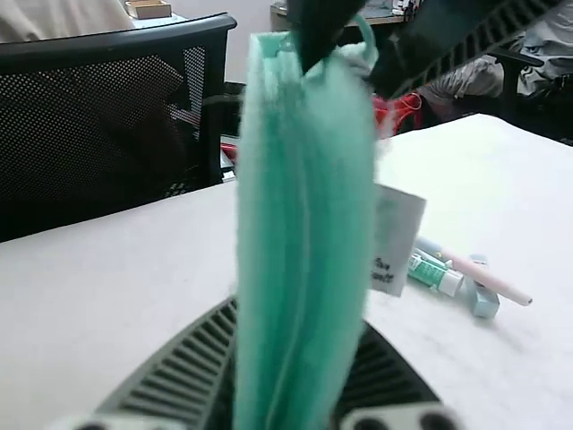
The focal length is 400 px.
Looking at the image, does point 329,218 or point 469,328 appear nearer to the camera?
point 329,218

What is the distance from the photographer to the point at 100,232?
40.2 centimetres

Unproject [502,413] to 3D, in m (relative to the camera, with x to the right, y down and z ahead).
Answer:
(0.137, 0.125, 0.257)

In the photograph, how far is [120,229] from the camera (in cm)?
40.3

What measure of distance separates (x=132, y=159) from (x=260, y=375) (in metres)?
0.567

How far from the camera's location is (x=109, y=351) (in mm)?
287

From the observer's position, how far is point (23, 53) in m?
0.441

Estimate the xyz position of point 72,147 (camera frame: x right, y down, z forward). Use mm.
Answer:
(-288, -94, 545)

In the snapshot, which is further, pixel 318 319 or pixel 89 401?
pixel 89 401

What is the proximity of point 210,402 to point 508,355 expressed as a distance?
27.5 centimetres

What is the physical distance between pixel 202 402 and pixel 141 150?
567mm

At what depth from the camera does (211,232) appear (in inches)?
15.42

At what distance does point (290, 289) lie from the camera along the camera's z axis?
90 mm

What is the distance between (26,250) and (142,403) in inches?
14.43

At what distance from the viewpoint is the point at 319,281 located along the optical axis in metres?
0.088

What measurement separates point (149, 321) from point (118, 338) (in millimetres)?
24

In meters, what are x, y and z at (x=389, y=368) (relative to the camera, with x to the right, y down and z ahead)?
(0.024, 0.035, 0.095)

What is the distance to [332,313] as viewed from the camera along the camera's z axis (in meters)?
0.088

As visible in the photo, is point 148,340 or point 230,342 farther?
point 148,340

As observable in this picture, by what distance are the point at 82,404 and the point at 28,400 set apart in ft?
0.122

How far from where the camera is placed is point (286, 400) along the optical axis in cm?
9.1
